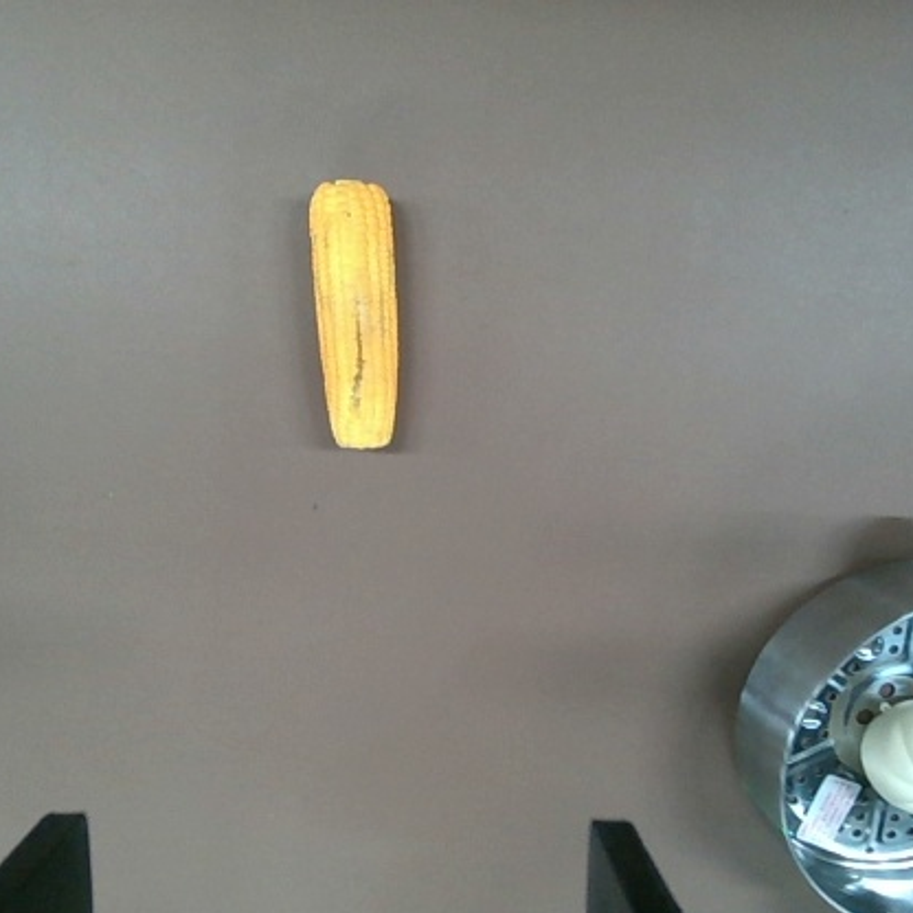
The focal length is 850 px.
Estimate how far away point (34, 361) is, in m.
0.54
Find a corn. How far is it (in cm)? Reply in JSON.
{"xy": [350, 213], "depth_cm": 47.6}
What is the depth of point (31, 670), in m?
0.58
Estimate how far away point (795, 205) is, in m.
0.51
